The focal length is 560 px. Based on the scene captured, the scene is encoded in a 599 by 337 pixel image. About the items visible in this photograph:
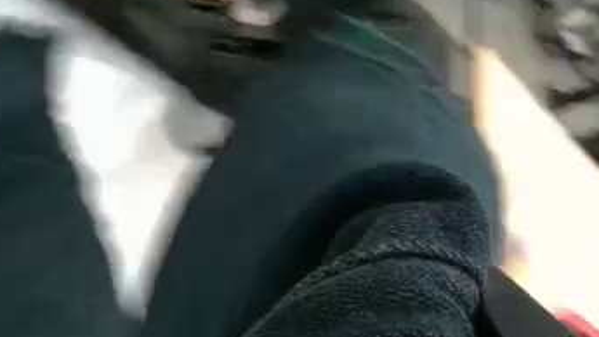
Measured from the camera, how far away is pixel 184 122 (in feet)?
1.991

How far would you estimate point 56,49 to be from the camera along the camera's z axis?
520 mm

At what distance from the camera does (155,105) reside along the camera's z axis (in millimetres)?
592

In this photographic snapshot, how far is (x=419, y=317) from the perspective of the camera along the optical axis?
0.076 m

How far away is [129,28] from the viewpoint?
1.957 feet

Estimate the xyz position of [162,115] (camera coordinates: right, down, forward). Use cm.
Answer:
(-13.2, -5.2, 59.1)

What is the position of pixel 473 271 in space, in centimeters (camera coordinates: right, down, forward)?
(2.9, 1.7, 9.0)

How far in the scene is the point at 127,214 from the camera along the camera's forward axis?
0.517 meters

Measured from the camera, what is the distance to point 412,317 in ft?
0.249

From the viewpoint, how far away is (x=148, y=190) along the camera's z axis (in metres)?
0.541

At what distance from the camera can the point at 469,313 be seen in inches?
3.19

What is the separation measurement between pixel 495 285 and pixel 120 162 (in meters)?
0.486

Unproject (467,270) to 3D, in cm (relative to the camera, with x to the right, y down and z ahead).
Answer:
(2.8, 1.7, 8.9)
